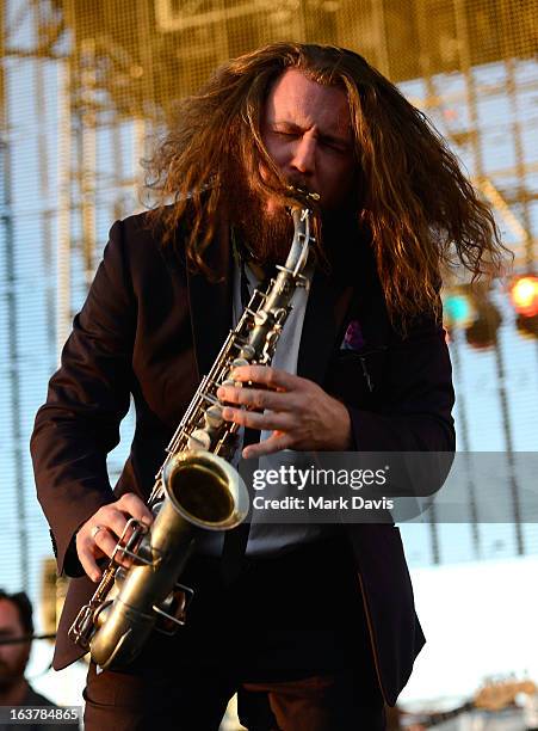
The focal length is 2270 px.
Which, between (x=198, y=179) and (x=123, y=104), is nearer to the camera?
(x=198, y=179)

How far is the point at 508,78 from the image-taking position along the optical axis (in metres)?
13.3

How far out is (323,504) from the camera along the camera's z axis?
3.63 meters

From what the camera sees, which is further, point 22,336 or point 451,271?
point 22,336

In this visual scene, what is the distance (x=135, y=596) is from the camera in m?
3.45

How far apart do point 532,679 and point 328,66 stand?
6.80 metres

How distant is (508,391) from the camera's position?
487 inches

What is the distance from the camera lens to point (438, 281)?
4.23 meters

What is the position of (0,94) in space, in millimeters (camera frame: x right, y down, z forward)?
(-1743, -1755, 14734)

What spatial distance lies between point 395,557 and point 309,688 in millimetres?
275

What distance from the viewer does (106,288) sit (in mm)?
3914

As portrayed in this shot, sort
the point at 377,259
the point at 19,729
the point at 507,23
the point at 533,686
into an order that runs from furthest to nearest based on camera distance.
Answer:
the point at 507,23
the point at 533,686
the point at 19,729
the point at 377,259

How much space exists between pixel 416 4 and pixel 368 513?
1054 centimetres

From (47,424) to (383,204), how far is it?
82 centimetres

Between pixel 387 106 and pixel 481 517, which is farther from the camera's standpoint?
pixel 481 517

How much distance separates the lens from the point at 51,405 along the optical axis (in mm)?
3812

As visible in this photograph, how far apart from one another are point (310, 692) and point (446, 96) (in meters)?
10.8

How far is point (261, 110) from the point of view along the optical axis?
4316mm

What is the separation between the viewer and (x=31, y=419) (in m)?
12.7

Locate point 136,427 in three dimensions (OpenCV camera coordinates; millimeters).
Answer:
(-230, 107, 3936)

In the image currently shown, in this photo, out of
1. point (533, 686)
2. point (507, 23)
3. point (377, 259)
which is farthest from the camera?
point (507, 23)

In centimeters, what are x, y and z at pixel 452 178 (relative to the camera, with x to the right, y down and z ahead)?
(37, -37, 452)

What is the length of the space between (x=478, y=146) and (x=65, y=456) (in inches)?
396
